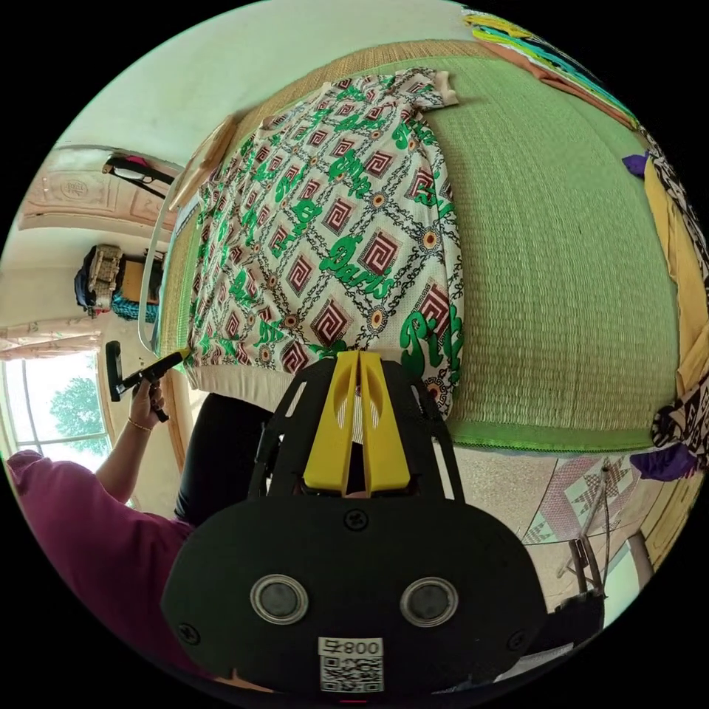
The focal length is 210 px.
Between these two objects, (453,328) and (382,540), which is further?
(453,328)

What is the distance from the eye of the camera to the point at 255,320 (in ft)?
0.944

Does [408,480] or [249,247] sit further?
[249,247]

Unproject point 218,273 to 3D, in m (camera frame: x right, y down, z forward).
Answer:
(-0.274, -0.179, 0.352)

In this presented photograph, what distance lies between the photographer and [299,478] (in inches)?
2.41

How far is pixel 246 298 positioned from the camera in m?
0.302

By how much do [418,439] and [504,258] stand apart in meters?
0.167

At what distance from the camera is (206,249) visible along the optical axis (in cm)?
39.3

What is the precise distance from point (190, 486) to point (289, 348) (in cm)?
38.5

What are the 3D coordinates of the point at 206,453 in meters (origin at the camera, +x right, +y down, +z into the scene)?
(-0.291, 0.182, 0.329)

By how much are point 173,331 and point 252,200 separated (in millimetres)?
498

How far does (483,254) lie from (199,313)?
20.93 inches

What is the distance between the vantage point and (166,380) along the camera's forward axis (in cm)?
220.3

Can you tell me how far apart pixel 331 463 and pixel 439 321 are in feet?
0.467

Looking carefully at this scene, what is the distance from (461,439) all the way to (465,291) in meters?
0.125

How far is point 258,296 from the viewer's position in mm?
288

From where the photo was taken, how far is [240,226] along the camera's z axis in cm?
32.1

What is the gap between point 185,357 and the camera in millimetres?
424

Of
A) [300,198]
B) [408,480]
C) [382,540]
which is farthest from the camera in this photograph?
[300,198]

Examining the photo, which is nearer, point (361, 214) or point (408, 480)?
point (408, 480)

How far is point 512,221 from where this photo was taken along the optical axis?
5.04 inches

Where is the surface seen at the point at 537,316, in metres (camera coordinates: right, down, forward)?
(0.146, -0.036, 0.126)

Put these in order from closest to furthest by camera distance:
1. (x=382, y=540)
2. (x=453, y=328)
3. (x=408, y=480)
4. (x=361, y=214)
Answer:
(x=382, y=540) → (x=408, y=480) → (x=453, y=328) → (x=361, y=214)
